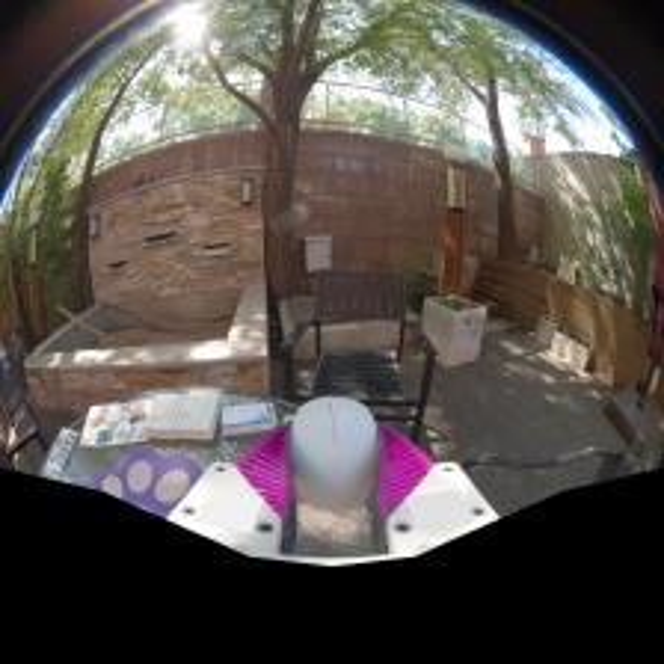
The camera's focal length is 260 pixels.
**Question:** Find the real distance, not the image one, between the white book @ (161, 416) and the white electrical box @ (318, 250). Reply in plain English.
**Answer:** Measured point to point, the white book @ (161, 416) and the white electrical box @ (318, 250) are 2917 mm apart.

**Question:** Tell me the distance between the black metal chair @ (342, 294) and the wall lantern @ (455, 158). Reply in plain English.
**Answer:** A straight line from the black metal chair @ (342, 294) to the wall lantern @ (455, 158) would be 2009 mm long.

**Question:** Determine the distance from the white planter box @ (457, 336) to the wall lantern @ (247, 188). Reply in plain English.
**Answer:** A string stretched from the white planter box @ (457, 336) to the wall lantern @ (247, 188) would measure 2632 mm.

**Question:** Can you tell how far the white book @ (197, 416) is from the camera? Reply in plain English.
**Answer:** The distance between the lens and the white book @ (197, 416) is 431 mm.

